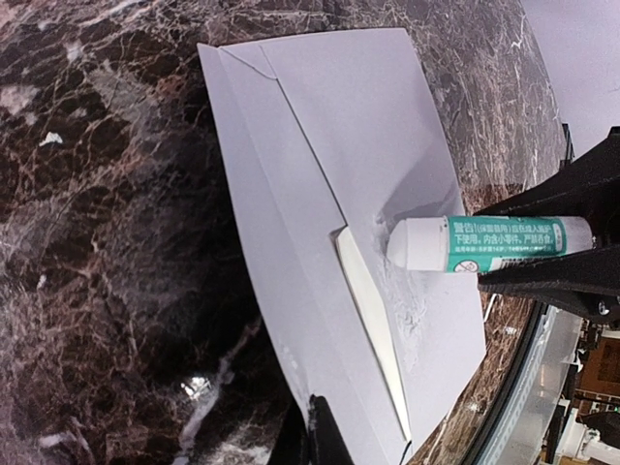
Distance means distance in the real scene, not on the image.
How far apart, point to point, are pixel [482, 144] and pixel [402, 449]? 19.9 cm
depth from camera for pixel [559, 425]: 51.7 cm
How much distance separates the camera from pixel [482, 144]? 19.9 cm
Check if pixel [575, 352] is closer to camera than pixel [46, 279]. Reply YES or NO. NO
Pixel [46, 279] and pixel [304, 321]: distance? 8.1 cm
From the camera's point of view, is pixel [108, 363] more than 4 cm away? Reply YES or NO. YES
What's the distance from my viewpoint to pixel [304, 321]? 11.1 cm
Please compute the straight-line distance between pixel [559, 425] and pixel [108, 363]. 88.5 cm
